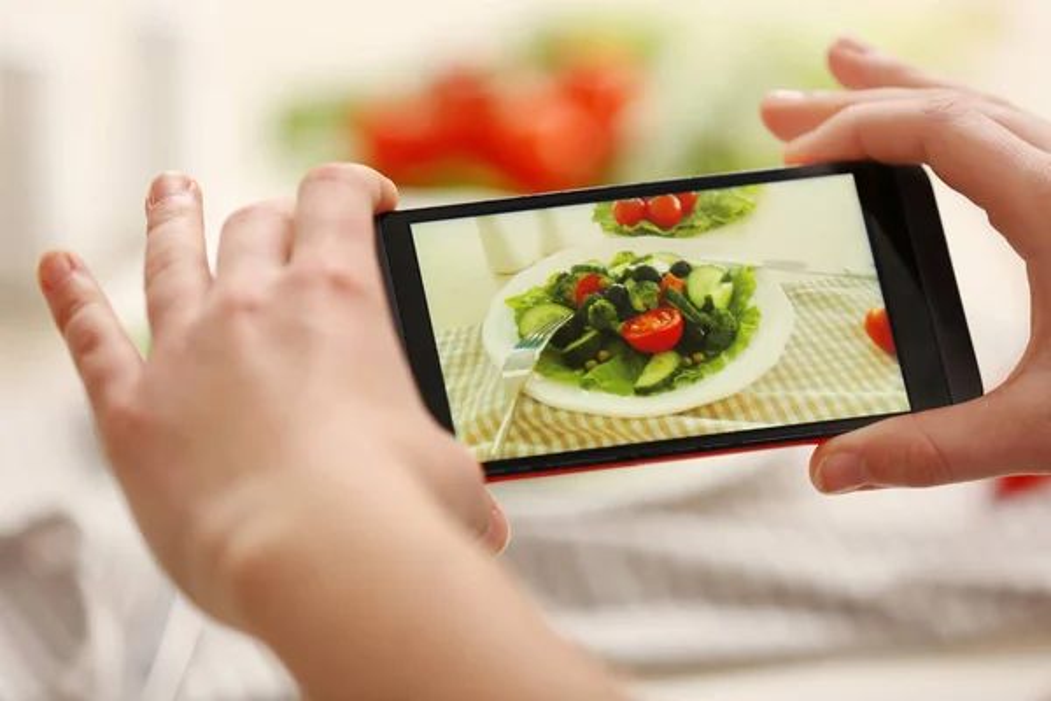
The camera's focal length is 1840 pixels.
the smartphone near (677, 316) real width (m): 0.065
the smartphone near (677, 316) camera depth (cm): 44.9
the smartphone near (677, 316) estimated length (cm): 13.6
